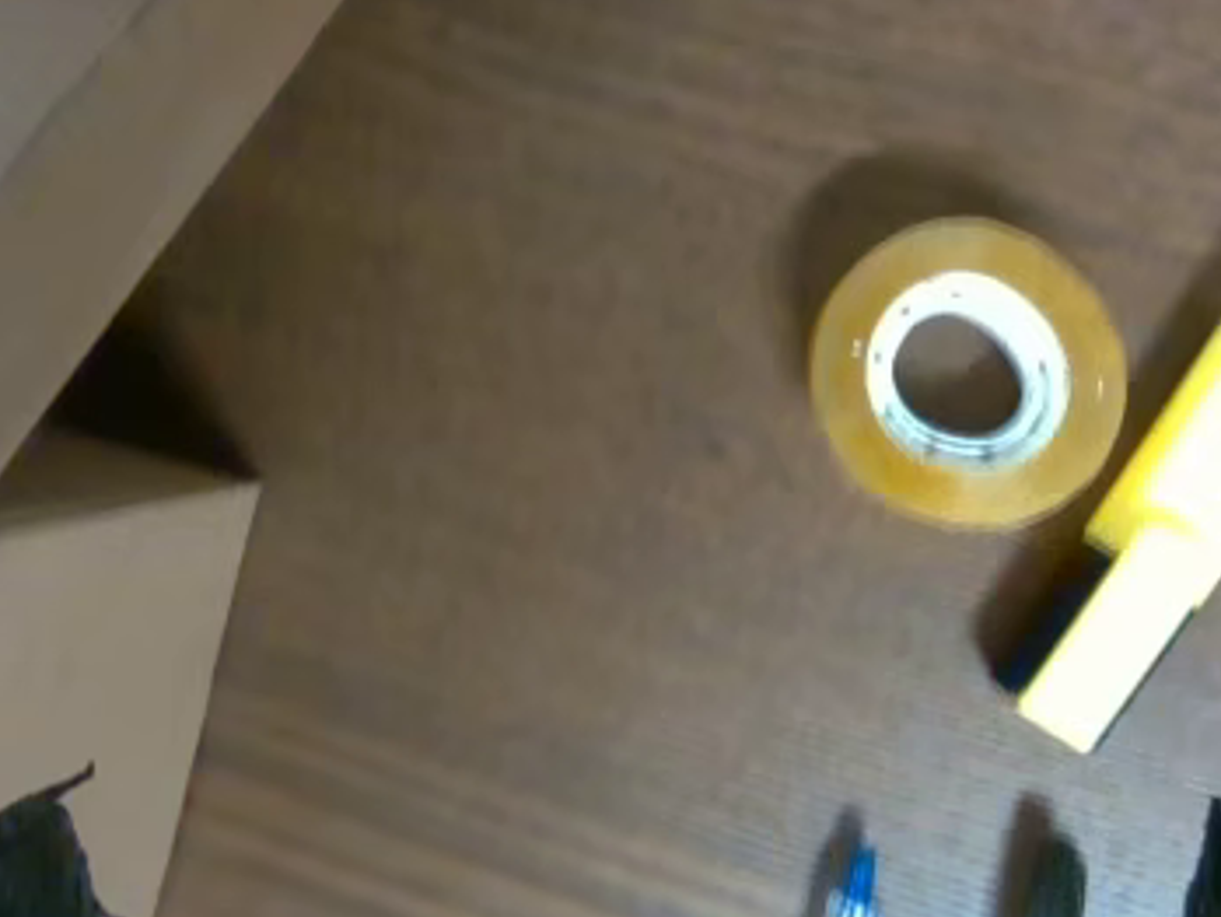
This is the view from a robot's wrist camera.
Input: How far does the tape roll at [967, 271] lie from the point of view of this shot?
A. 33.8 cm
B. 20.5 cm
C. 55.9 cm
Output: B.
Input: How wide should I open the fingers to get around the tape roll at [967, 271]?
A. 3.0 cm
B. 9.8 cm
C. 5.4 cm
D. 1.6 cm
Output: C.
